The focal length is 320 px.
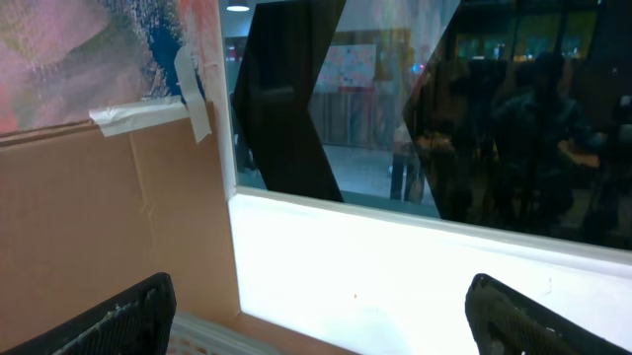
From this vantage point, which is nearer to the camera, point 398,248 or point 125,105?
point 125,105

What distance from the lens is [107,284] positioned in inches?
21.83

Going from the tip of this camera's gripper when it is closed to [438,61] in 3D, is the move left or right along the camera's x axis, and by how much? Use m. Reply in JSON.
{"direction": "right", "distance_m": 0.220}

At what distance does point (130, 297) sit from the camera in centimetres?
7.5

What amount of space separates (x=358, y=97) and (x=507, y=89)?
0.267 metres

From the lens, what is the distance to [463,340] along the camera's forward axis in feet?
2.177

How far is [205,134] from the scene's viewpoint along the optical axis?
0.725 m

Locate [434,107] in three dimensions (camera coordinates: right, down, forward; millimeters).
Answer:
(221, -133, 606)

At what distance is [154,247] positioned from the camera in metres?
0.637

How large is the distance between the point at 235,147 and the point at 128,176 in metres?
0.290

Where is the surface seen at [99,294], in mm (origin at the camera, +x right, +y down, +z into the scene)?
(-375, 200, 544)

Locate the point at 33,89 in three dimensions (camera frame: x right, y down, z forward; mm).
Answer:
(-390, -122, 434)

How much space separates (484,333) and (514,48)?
0.582 metres

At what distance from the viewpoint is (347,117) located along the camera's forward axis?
685 millimetres

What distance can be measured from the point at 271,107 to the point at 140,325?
0.709m

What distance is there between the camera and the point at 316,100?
0.702 meters

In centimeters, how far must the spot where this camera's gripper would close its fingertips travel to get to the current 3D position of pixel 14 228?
52.8

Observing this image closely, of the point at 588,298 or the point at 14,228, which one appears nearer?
the point at 14,228

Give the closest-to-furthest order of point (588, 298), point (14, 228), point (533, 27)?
point (14, 228), point (533, 27), point (588, 298)

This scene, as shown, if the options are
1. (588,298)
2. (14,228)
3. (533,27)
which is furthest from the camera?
(588,298)

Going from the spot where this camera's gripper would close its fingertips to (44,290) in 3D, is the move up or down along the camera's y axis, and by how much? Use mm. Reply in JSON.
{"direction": "down", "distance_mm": 133}

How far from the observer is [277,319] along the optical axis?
2.890 ft

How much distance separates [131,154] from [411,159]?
529 millimetres

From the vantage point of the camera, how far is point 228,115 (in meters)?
0.784

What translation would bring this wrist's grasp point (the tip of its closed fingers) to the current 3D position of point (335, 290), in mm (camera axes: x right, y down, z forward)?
(42, 237, 674)

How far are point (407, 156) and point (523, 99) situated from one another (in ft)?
0.731

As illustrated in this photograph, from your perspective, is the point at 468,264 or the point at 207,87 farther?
the point at 207,87
